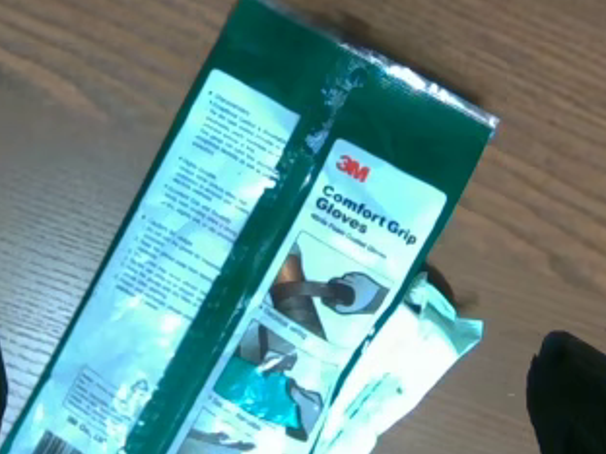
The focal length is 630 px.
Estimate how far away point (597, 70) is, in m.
0.33
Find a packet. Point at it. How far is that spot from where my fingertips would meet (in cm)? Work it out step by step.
Where the fingertips would meet: at (256, 367), depth ≈ 9.5 cm
Packet: at (317, 162), depth ≈ 29.9 cm
Ahead = object depth - fingertip depth = 29.9 - 9.5 = 20.4 cm
Right of the fingertips ≈ 2.7 cm
Down from the fingertips ≈ -2.6 cm
Distance = √(ahead² + right² + down²) = √(20.4² + 2.7² + (-2.6)²) = 20.7 cm
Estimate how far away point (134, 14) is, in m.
0.31
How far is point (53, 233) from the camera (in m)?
0.32
